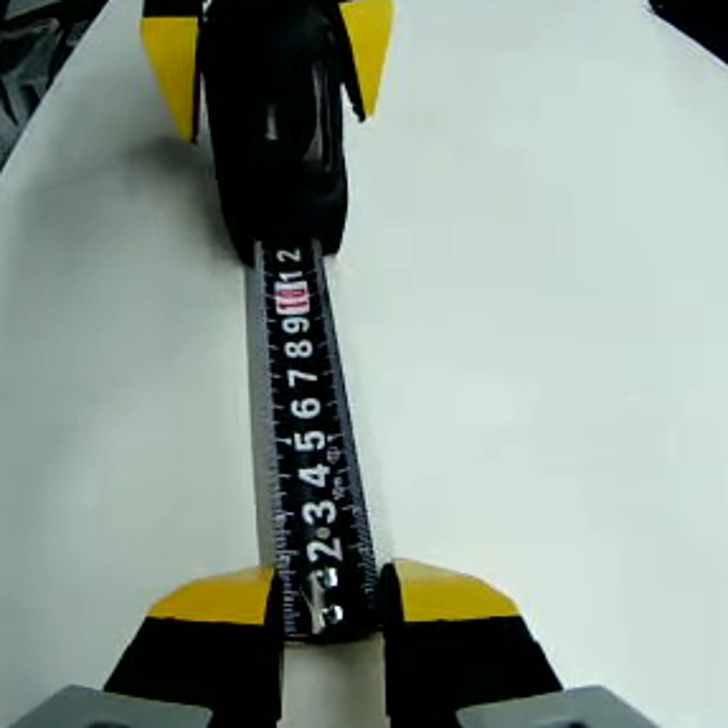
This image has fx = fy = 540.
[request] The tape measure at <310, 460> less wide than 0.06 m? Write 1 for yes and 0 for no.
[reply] 1
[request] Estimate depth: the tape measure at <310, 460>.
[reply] Close to 0.137 m.
